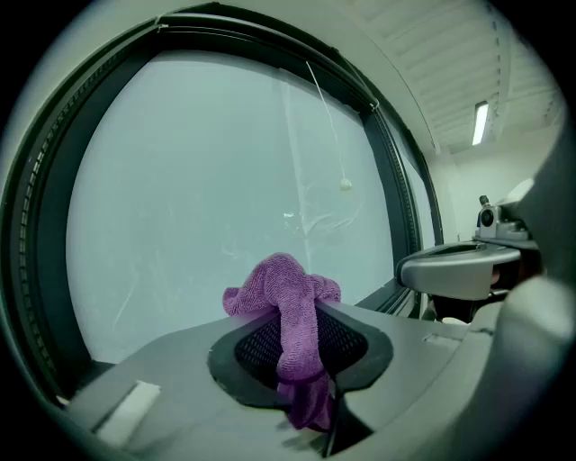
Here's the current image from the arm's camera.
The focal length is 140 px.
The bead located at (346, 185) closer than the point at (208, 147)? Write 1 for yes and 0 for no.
0
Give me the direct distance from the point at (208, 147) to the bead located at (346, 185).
Best guess: 30.6 centimeters.
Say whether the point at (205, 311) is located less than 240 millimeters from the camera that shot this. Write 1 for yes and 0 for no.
1
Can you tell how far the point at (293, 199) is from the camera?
Estimated at 23.4 centimeters.
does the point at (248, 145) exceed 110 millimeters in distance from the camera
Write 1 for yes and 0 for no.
1
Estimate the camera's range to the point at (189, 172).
Close to 15.5 centimeters.
